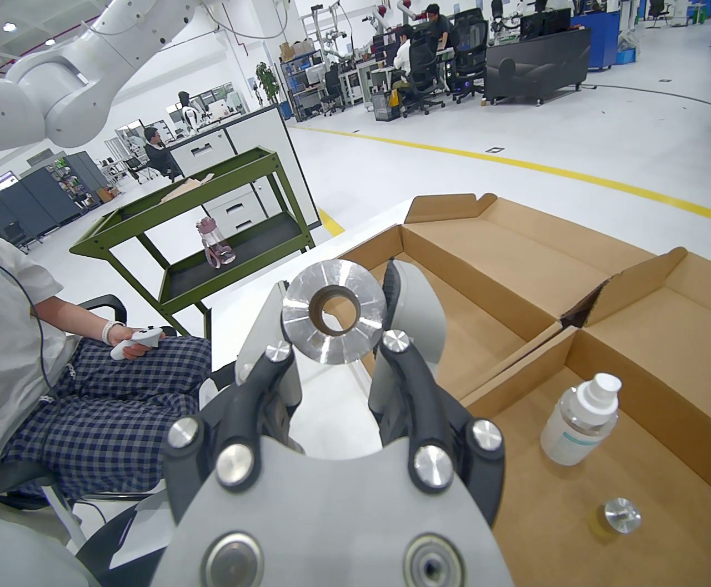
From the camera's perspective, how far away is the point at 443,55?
3.836 metres

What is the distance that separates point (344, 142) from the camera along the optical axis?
404.2 centimetres

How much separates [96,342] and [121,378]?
13.7 cm

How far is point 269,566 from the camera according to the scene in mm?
43

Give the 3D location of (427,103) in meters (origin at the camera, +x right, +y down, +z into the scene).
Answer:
(1.345, -2.858, 4.100)

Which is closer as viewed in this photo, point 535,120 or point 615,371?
point 615,371

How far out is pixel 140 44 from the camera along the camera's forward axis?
369 millimetres

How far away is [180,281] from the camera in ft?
3.819

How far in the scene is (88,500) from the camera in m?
0.602

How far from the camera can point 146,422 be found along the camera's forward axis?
0.532 meters

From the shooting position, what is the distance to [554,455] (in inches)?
9.10

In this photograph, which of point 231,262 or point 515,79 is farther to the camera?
point 515,79

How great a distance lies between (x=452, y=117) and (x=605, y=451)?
164.55 inches

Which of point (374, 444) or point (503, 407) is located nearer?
point (503, 407)

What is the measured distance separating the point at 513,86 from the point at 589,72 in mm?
1805

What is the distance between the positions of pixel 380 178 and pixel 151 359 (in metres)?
2.434

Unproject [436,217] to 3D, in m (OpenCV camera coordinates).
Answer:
(0.188, -0.134, 0.533)

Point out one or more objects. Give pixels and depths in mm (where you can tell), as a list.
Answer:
- green cart [231, 179]: 879 mm
- small white bottle [580, 427]: 184 mm
- silver metal ring [333, 312]
- small metal cap [621, 513]
